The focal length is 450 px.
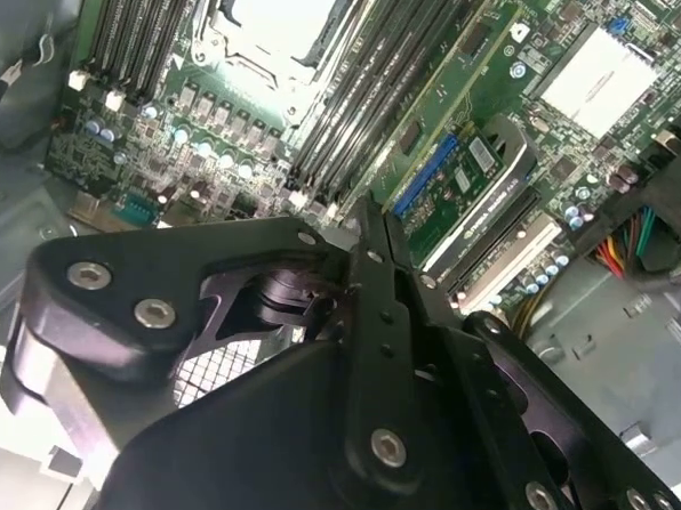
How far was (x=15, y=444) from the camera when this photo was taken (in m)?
0.490

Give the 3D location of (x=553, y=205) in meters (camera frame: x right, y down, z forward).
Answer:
(0.133, -0.031, 0.282)

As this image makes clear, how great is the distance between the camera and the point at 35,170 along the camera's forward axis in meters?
0.270

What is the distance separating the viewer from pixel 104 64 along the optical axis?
0.805 feet

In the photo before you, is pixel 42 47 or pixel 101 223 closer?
pixel 42 47

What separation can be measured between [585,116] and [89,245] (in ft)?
0.816

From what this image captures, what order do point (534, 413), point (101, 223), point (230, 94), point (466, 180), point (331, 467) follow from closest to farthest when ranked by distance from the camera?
point (331, 467)
point (534, 413)
point (466, 180)
point (230, 94)
point (101, 223)

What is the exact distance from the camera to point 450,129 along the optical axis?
259 millimetres

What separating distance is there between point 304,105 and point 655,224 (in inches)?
8.23

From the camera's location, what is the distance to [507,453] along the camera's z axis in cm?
7.4

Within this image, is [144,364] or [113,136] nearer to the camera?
[144,364]

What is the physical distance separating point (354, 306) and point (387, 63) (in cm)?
18.2

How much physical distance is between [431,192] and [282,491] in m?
0.211

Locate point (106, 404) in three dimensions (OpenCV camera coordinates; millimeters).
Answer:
(-35, 22, 67)

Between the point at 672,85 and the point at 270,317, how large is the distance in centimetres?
25.6

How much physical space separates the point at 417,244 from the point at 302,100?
0.338ft

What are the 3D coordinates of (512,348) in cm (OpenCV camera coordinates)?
(4.4, 2.4, 11.7)

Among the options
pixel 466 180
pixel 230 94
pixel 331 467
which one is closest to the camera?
pixel 331 467

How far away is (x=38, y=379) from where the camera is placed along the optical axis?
0.075 metres

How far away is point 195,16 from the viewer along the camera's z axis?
23.2 cm

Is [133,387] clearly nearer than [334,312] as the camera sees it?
Yes

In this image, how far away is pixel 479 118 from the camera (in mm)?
254

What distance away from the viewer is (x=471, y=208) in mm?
207
